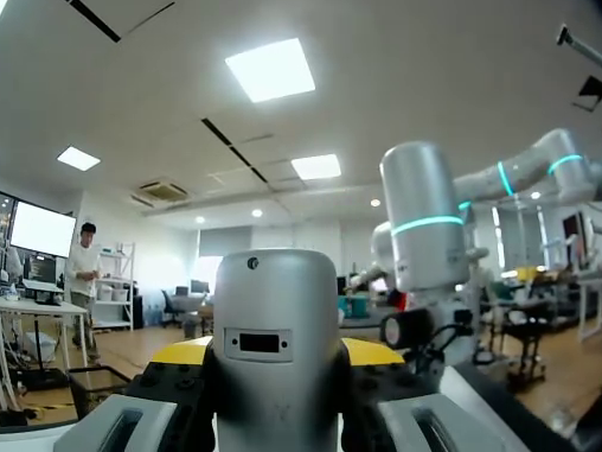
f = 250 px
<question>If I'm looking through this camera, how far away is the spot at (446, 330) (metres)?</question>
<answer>Around 0.222 metres.</answer>
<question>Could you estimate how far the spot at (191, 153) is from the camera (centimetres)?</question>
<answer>Around 292.9 centimetres.</answer>
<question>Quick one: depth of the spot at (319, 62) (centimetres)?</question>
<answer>Around 172.6 centimetres.</answer>
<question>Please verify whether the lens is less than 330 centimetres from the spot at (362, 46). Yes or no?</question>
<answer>Yes.</answer>
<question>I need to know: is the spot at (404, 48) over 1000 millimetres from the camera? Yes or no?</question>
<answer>Yes.</answer>
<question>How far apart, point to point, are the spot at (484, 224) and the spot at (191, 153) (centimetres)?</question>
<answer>Around 602.9 centimetres.</answer>
